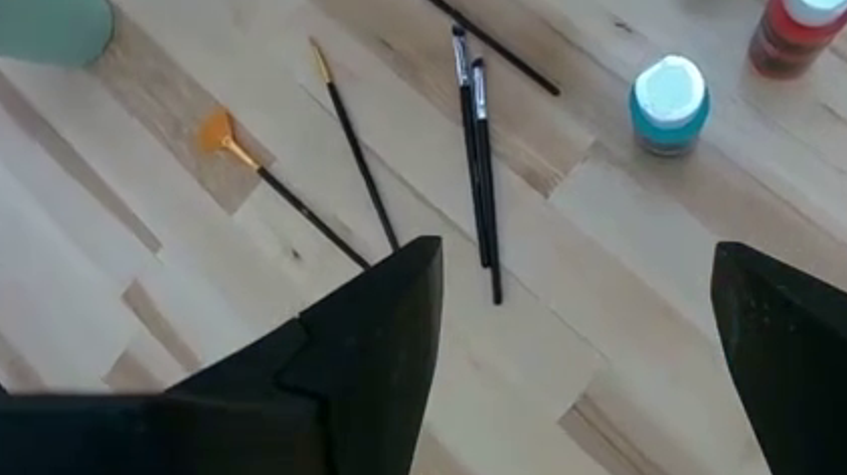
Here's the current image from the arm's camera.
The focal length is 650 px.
If this photo were flipped left-to-right, would the brushes appear to the right or left of the bottles at (668, 107)?
Answer: right
If I exchange the positions of the bottles at (668, 107) and the brushes, which way does the brushes travel in this photo, left or right?
Answer: right
